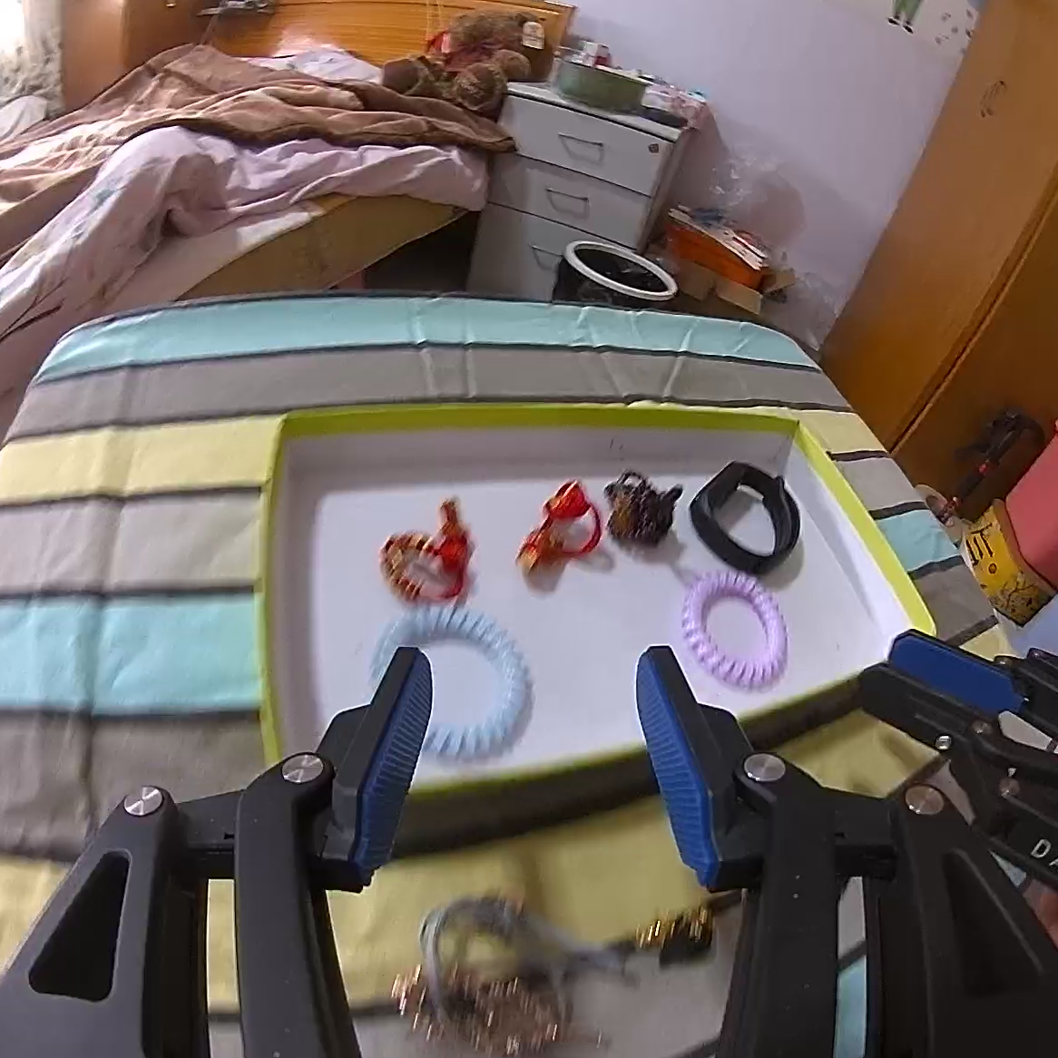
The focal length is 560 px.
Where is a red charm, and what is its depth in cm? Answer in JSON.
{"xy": [567, 505], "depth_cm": 22.8}
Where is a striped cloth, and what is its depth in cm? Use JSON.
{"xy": [93, 665], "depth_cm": 14.8}
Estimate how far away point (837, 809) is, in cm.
6.9
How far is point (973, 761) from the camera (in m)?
0.11
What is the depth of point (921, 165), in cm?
103.0
